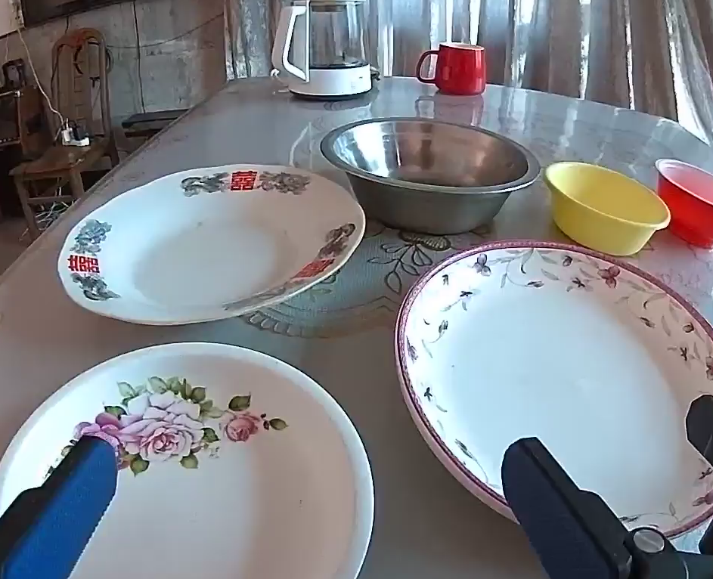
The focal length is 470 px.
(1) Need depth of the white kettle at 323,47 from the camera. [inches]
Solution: Approximately 25.2 in.
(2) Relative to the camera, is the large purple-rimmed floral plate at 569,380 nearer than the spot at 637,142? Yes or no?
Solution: yes
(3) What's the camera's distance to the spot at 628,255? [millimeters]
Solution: Looks like 332 mm.
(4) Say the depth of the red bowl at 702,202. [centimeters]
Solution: About 33.0 cm from the camera.
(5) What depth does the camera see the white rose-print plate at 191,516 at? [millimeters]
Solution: That's 160 mm.
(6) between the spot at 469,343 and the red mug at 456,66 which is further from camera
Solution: That's the red mug at 456,66.
